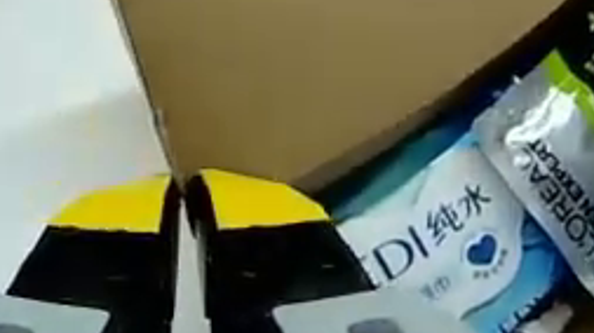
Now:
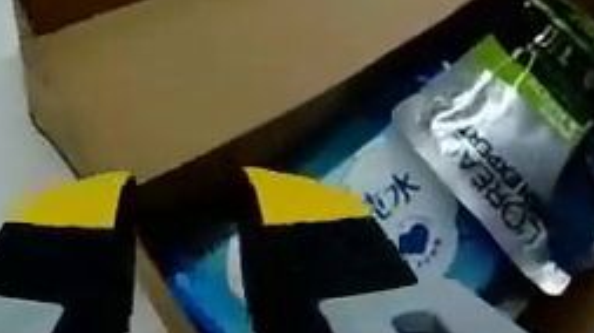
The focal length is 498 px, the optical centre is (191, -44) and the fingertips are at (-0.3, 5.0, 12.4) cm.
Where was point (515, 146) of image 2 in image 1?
[578, 161]
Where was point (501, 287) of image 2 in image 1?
[554, 297]
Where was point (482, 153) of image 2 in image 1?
[550, 167]
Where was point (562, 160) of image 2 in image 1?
out of view
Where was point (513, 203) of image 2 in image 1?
[576, 216]
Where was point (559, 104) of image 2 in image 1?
out of view
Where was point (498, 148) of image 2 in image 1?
[564, 163]
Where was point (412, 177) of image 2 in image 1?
[483, 188]
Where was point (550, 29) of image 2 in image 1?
out of view
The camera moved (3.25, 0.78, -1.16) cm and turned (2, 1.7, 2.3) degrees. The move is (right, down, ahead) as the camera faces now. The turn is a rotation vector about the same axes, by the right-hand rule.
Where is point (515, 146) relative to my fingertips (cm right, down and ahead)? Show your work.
Match in image 1: (578, 161)
Lens distortion: too large to triangulate
Estimated depth: about 17.7 cm
Right of the camera: about 14.6 cm
Down from the camera: about 8.6 cm
Offset = (right, down, depth) - fingertips = (14.6, 8.6, 17.7) - (-0.3, 5.0, 12.4) = (14.9, 3.6, 5.3) cm
Between the fingers? no
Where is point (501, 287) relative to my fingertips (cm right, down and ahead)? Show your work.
Match in image 1: (554, 297)
Lens distortion: too large to triangulate
Estimated depth: about 15.1 cm
Right of the camera: about 13.8 cm
Down from the camera: about 14.7 cm
Offset = (right, down, depth) - fingertips = (13.8, 14.7, 15.1) - (-0.3, 5.0, 12.4) = (14.1, 9.7, 2.7) cm
Between the fingers? no
